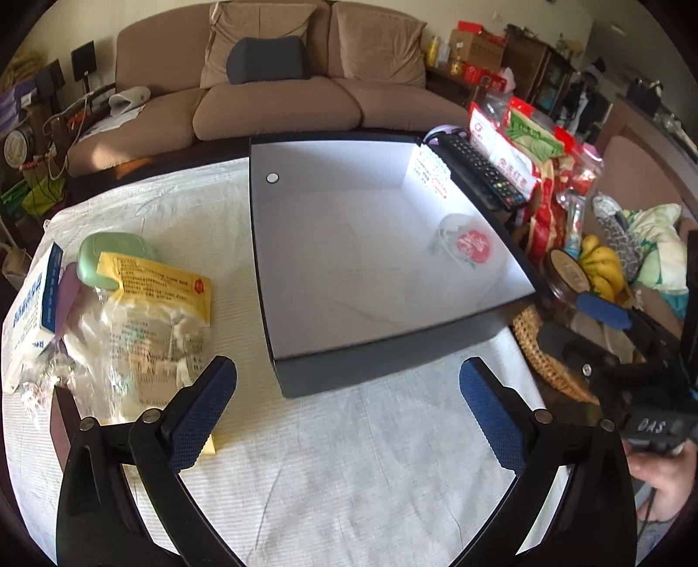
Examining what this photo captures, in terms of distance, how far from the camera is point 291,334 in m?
0.293

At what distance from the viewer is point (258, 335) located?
288mm

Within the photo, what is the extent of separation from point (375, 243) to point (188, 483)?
0.393 m

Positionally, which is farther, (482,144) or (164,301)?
(482,144)

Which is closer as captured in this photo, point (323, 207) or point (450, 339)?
point (450, 339)

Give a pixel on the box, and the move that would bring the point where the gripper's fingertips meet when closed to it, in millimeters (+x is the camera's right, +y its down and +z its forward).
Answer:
(379,357), offset (26, 25, 73)

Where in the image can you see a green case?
(93, 259)

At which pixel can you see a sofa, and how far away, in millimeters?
[278,87], 862 millimeters

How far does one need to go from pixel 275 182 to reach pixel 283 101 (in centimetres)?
64.9

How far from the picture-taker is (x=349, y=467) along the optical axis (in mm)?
217

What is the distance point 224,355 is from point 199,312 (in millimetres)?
55

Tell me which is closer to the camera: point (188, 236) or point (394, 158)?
point (188, 236)

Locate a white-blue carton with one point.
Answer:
(30, 314)

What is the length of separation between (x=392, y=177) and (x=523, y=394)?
0.419 metres

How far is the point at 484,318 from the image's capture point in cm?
21.5

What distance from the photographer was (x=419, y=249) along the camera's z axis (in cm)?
40.3

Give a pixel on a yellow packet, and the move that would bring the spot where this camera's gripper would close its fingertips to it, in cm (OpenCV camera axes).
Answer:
(159,283), offset (-19.0, -3.3, 9.5)

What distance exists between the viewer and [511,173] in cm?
35.4

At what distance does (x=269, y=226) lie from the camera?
38.6 cm

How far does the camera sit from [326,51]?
1041mm

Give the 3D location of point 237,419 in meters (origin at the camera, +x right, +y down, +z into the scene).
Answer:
(-0.110, 0.138, 0.228)

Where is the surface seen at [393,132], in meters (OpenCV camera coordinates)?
(0.203, -0.641, 1.024)
